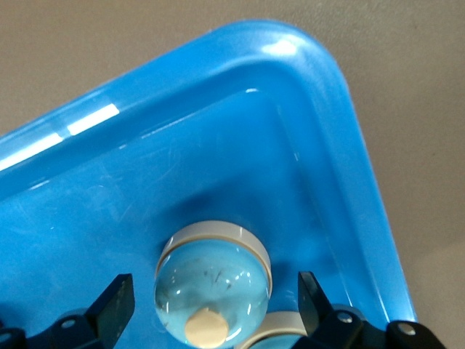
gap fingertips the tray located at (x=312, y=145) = 9.4 cm
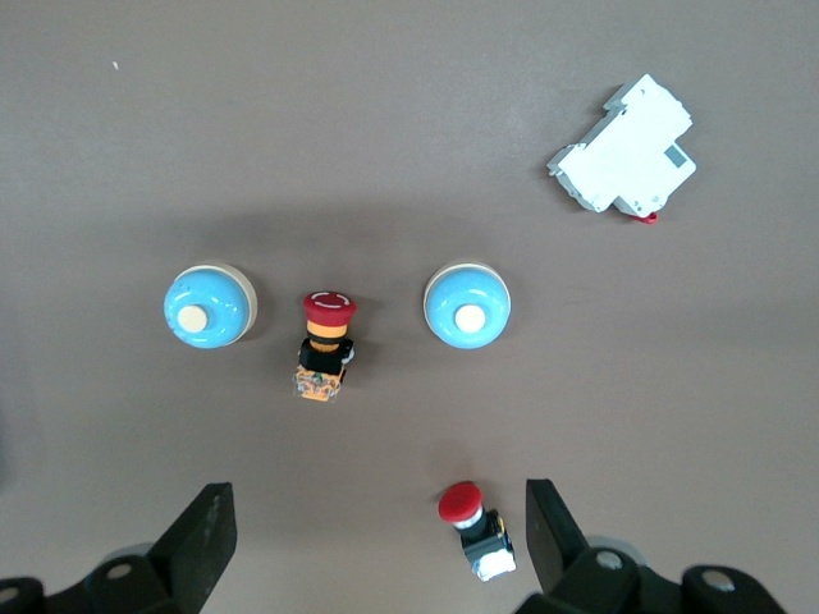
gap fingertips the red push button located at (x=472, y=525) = 26.4 cm
